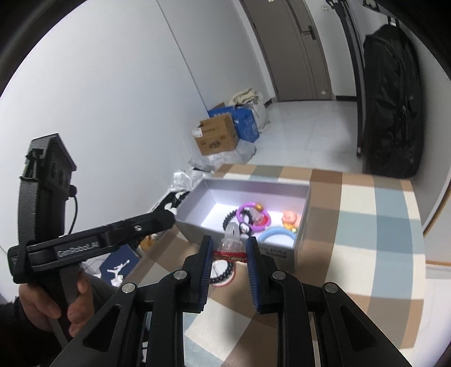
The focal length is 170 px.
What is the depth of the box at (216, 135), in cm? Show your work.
Physical size ≈ 28.4 cm
Endpoints: (196, 142), (235, 129)
Size in the image = sqrt((235 - 196)^2 + (142 - 129)^2) = 41 px
Depth = focal length * physical size / size in the image = 170 * 28.4 / 41 = 117.8 cm
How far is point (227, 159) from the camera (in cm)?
111.0
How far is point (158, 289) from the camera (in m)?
0.062
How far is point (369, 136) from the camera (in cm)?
35.4
